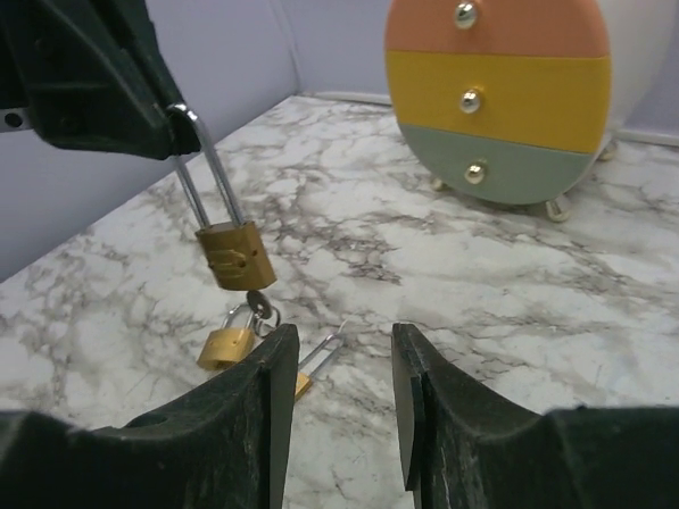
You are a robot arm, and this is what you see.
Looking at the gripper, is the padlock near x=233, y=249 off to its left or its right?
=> left
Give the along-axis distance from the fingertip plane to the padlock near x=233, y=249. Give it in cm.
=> 3.6 cm
